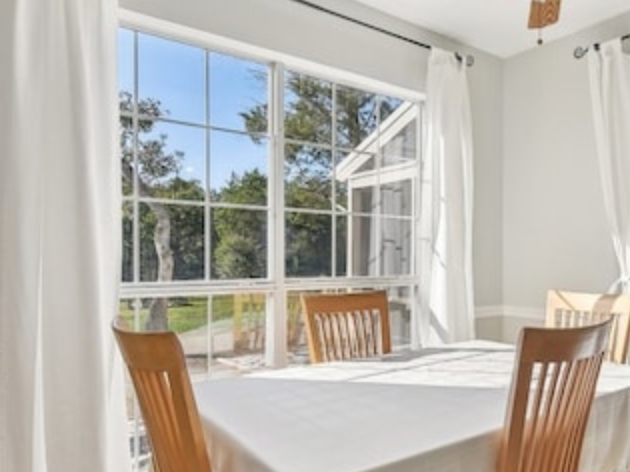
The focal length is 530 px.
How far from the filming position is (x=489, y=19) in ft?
9.63

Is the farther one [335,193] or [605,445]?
[335,193]

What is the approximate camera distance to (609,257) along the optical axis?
8.97ft

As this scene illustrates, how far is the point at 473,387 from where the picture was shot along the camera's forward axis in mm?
1658

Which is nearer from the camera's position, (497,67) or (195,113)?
(195,113)

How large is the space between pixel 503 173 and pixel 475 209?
0.35 m

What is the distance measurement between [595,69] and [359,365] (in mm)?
2132

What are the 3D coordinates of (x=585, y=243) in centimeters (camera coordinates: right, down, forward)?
(161, 4, 287)

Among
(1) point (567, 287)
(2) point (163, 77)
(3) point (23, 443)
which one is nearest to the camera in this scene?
(3) point (23, 443)

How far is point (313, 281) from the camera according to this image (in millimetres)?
2796

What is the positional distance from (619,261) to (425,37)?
5.72 ft

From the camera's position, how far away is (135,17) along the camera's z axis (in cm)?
235

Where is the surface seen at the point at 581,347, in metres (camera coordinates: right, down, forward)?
(0.67, 0.28, 1.20)

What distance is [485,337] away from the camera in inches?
135

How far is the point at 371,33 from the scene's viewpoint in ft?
9.65

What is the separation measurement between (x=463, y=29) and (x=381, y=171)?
1.00m

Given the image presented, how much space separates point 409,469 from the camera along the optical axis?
112 centimetres

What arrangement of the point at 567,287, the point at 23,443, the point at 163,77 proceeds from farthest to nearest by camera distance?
the point at 567,287 > the point at 163,77 > the point at 23,443

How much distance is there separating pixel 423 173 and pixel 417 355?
53.2 inches

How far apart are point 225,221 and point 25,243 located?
829mm

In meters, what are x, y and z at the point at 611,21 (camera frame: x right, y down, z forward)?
(1.69, -1.23, 2.76)

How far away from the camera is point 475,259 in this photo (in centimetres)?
336
